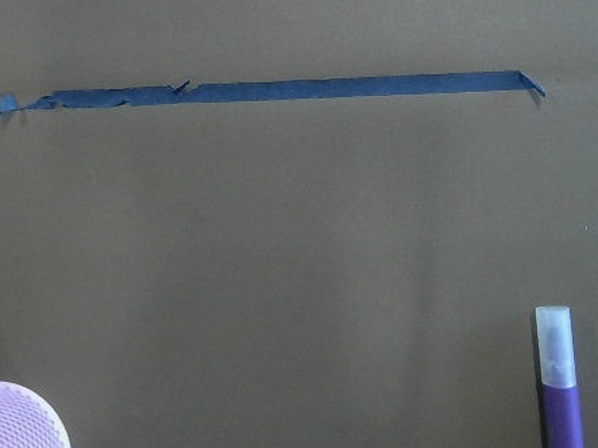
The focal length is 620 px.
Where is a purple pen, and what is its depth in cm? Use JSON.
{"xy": [562, 402], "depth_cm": 29.1}
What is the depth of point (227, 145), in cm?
32.9
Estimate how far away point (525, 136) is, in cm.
31.7
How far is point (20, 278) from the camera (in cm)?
33.0
